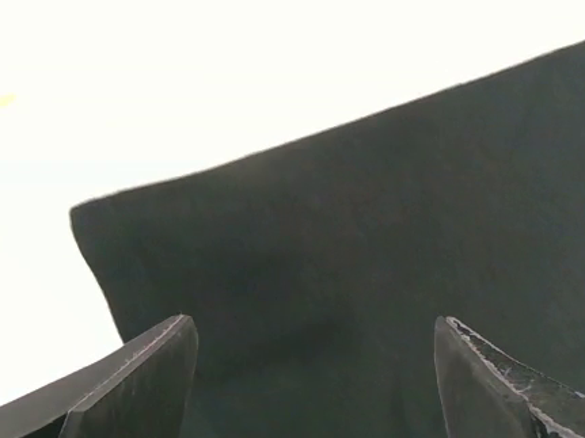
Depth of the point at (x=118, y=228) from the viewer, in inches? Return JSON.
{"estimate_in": 8.3}
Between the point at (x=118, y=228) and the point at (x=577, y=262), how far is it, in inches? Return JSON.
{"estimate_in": 7.4}
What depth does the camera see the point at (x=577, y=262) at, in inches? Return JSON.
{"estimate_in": 8.3}
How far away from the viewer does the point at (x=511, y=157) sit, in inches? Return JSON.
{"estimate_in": 8.3}
